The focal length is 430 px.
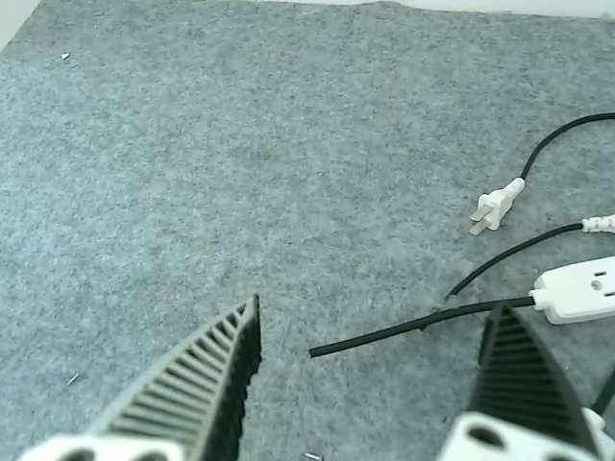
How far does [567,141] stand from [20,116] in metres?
0.452

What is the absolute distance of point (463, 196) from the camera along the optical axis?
29.9cm

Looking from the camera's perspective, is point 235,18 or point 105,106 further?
point 235,18

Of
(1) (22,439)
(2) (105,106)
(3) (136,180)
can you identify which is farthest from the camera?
(2) (105,106)

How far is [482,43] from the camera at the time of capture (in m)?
0.369

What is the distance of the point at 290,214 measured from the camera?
0.308 meters

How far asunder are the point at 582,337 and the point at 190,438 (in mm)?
246

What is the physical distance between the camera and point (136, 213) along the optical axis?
1.060ft

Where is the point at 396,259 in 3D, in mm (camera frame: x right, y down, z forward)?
(59, 18, 282)

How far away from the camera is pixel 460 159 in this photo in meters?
0.314

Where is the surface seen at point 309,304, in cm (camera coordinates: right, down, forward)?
(0.2, 4.6, 27.3)

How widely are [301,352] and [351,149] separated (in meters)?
0.157

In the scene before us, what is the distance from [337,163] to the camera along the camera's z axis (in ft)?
1.065

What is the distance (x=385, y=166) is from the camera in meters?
0.318

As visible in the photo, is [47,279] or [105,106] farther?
[105,106]

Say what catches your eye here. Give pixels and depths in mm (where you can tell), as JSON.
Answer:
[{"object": "black cord", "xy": [403, 327]}, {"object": "socket", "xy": [577, 289], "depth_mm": 240}]

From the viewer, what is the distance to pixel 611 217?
10.53 inches

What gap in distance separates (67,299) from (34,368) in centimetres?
4.7
